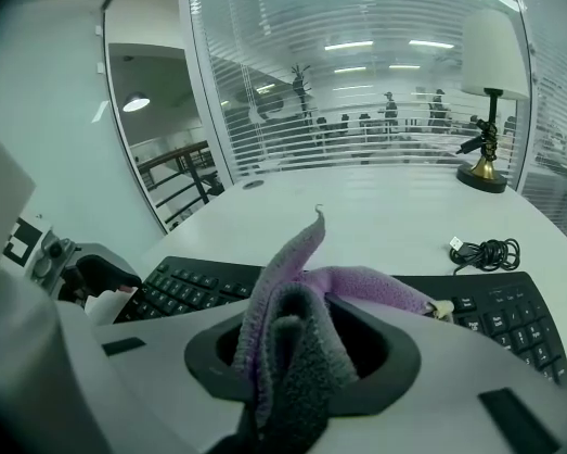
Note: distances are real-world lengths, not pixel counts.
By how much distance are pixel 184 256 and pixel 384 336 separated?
29.6 centimetres

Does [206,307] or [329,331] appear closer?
[329,331]

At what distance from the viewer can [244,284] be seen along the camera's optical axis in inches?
6.14

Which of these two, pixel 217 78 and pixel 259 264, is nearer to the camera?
pixel 259 264

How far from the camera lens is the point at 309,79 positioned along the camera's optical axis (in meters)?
0.354

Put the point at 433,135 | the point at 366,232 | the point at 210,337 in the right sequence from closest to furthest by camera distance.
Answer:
the point at 210,337
the point at 366,232
the point at 433,135

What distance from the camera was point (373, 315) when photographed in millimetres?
61

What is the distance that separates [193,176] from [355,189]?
1865mm

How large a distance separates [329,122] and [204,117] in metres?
0.443

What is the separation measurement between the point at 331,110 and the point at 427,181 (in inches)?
12.58

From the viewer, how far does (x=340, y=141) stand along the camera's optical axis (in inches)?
16.54

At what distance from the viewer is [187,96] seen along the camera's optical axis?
256.1 centimetres

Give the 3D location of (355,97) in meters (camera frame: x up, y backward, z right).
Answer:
(0.350, -0.337, 0.186)

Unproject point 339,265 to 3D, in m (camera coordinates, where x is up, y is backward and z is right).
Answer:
(-0.045, -0.177, 0.063)

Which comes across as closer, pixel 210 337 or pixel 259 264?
pixel 210 337

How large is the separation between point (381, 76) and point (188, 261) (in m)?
0.578

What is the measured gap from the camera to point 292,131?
45.7 centimetres

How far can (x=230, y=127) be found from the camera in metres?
0.521

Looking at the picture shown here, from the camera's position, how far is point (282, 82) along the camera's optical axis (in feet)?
1.249

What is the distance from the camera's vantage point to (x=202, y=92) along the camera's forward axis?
0.447 m

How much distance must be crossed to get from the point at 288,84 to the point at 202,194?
1.708 m

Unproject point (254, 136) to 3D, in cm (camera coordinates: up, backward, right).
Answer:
(30.6, -50.9, -10.6)

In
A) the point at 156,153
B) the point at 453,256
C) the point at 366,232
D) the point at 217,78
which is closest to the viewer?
the point at 453,256
